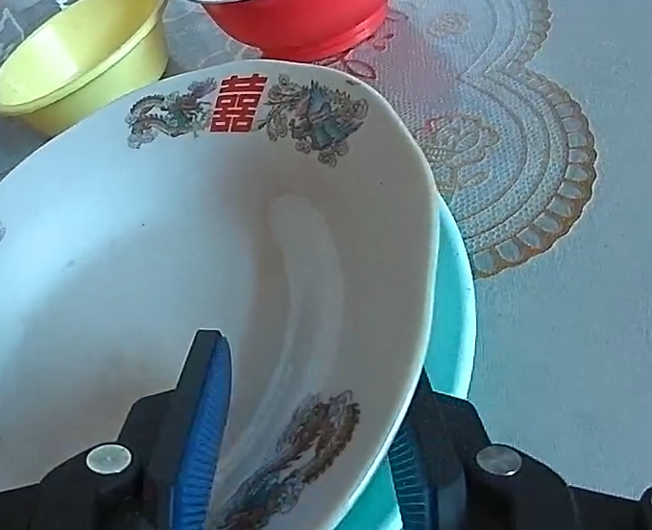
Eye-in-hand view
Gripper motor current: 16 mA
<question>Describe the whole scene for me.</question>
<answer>A white plate with colorful decorations and a red symbol is between the black and blue jaws of a gripper, with a turquoise dish beneath it. Behind it are a yellow bowl and a red container. The table has a pale covering with a lacy, scalloped pattern.</answer>
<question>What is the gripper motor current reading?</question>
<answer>16 mA</answer>
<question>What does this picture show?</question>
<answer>A robot gripper is holding the rim of a white decorated plate over a turquoise dish on a table with a patterned covering.</answer>
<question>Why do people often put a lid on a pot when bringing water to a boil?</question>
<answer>A lid traps heat, so the water boils faster.</answer>
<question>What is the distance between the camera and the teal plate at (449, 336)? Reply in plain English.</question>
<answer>Looking through the camera, the teal plate at (449, 336) is about 14.9 centimeters away.</answer>
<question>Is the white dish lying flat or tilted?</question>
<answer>The white dish is tilted.</answer>
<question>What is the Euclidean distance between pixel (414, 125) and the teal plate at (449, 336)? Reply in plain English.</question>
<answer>The teal plate at (449, 336) lies at a distance from pixel (414, 125) of about 10.0 centimeters.</answer>
